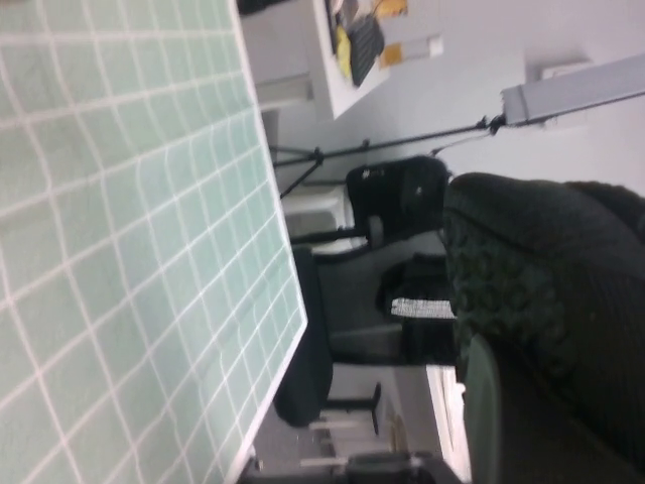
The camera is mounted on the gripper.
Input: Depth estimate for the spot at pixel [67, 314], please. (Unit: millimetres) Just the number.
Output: 316
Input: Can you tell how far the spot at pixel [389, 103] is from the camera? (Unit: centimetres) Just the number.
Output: 238.5
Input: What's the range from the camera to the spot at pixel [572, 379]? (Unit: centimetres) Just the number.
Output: 9.4
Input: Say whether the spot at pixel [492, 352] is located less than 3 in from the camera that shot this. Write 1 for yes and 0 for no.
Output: 0
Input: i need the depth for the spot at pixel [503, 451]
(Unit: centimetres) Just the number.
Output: 7.0
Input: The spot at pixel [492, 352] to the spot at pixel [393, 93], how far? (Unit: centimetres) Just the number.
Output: 236.6
